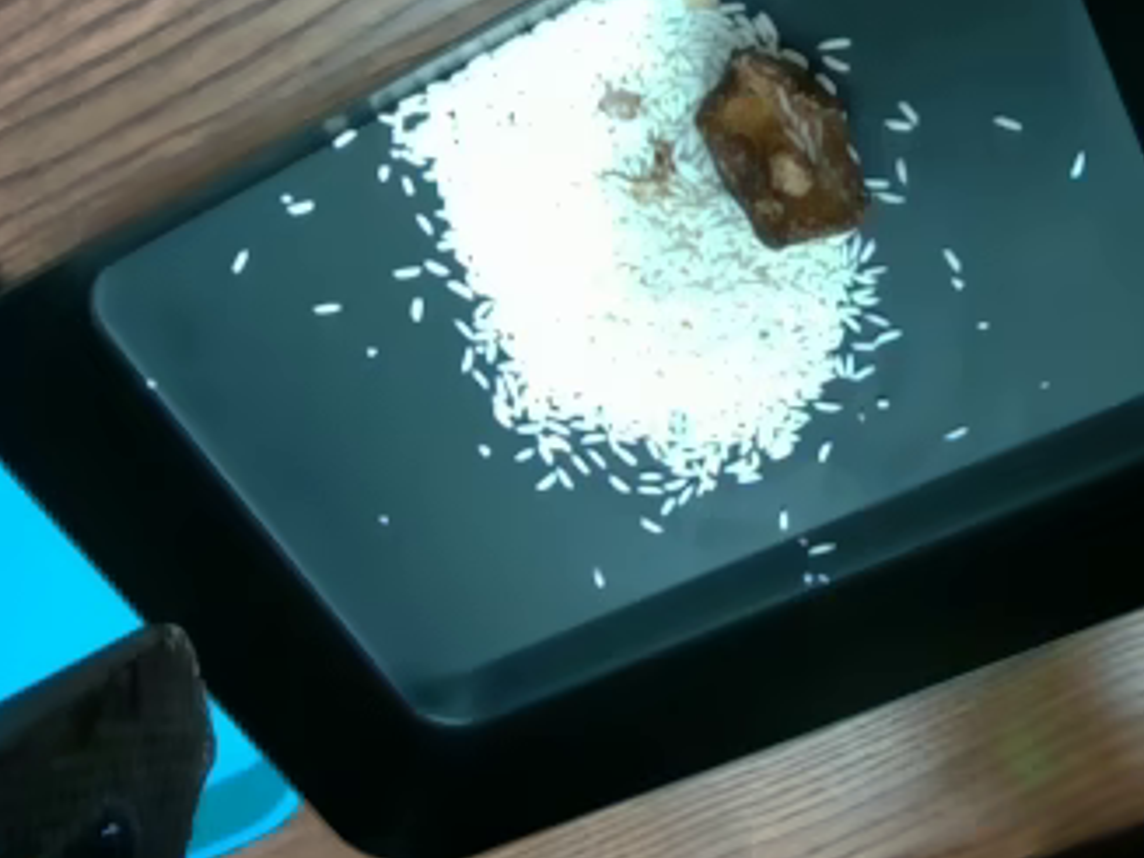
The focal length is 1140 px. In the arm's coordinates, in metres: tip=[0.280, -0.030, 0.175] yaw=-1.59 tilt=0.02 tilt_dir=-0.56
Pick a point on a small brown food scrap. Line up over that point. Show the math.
Small brown food scrap: pixel (771, 120)
Going straight down, the gripper lands at: (740, 138)
Gap right in the image ≈ 0.007 m
Gap up in the image ≈ 0.004 m
Image right, in the arm's axes = (cos(yaw), sin(yaw)) = (cos(-1.59), sin(-1.59)) = (-0.019, -1.000)
Image up, in the arm's axes = (-sin(yaw), cos(yaw)) = (1.000, -0.019)
Move = gap right * image right + gap up * image up = 0.007 * (-0.019, -1.000) + 0.004 * (1.000, -0.019) = (0.004, -0.007) m
Goal = tip + move = (0.280, -0.030) + (0.004, -0.007) = (0.284, -0.037) m
Length of the move = sqrt(0.004^2 + (-0.007)^2) = 0.008 m
Lined up to begin with (within 0.02 m)? 0.008 < 0.02, so yes
